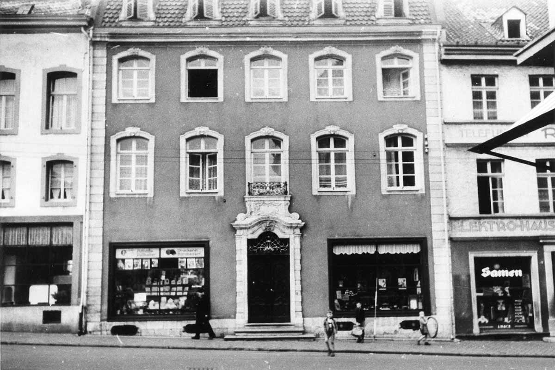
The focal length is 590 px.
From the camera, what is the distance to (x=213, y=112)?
22.6 meters

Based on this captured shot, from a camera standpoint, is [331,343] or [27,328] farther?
[27,328]

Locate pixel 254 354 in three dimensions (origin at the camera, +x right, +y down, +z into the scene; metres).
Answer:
(-0.71, 5.13, 17.92)

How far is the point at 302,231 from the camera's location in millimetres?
22156

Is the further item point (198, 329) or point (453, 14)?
point (453, 14)

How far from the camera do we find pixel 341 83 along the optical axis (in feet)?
75.6

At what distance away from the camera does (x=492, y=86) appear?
23312mm

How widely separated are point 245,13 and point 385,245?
10470 mm

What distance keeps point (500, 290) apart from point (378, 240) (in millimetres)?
5104

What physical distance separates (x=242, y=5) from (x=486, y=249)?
13286mm

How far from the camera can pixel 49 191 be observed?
73.0ft

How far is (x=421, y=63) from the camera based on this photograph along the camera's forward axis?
23016 millimetres

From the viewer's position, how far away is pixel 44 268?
21891 mm

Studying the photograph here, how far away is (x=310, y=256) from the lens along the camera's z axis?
22094 millimetres

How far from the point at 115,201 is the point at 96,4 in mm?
7787

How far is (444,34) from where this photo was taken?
22984mm

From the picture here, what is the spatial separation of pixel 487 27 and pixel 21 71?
18.5 metres

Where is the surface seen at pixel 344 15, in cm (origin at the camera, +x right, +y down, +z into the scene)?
(262, -658, 2302)

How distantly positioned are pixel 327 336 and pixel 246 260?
507 centimetres

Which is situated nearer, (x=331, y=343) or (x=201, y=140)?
(x=331, y=343)

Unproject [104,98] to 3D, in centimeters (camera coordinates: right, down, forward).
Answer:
(-659, -328, 2250)
